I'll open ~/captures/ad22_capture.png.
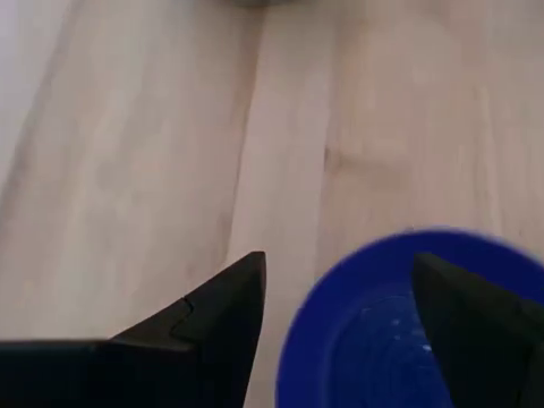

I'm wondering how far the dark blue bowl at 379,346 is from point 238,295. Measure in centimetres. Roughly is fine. 11
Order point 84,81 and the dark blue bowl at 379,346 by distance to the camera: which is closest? dark blue bowl at 379,346
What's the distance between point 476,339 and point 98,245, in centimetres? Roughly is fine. 19
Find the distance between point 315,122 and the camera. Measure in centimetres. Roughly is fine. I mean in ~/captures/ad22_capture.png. 22
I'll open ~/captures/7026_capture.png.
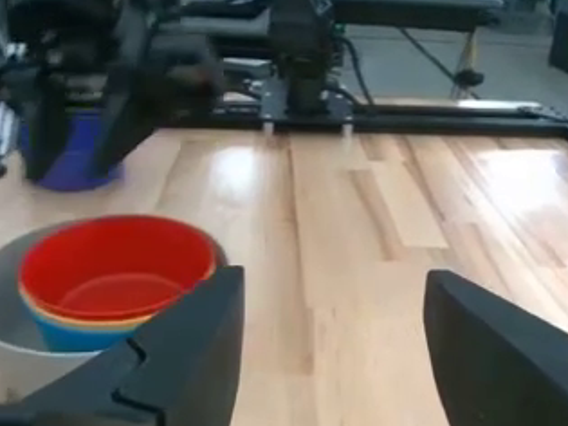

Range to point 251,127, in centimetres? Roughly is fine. 79
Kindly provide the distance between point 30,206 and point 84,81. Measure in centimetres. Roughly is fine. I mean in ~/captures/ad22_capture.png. 9
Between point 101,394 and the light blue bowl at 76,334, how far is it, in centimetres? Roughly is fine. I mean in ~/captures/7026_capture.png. 27
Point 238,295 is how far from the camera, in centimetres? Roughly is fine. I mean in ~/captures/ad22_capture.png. 8
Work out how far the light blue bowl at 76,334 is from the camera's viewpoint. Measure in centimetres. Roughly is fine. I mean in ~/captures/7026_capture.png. 32
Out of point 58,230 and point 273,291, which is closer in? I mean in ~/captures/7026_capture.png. point 58,230
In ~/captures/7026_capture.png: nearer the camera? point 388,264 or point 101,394 point 101,394
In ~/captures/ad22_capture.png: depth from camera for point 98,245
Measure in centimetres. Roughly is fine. 21
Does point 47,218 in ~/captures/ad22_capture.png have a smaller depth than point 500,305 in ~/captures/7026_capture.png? no
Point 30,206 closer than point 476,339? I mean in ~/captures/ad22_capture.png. no
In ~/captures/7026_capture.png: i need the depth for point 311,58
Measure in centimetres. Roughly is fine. 74
